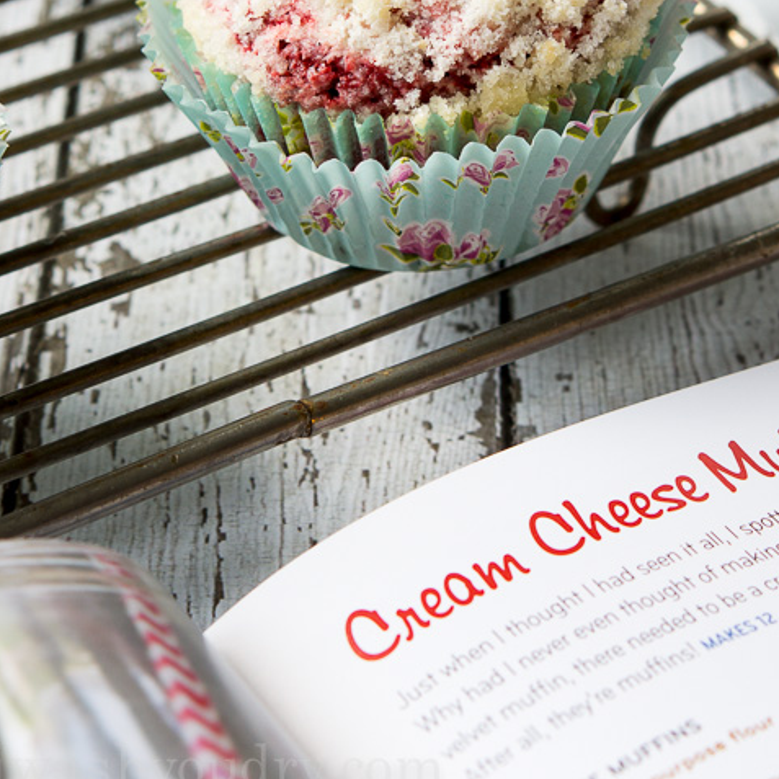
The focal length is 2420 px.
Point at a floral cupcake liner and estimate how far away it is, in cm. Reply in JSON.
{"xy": [405, 162], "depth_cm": 34.6}
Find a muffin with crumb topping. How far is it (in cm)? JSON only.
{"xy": [418, 31], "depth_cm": 35.2}
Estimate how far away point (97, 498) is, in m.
0.333
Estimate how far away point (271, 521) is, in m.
0.360
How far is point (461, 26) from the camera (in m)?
0.349
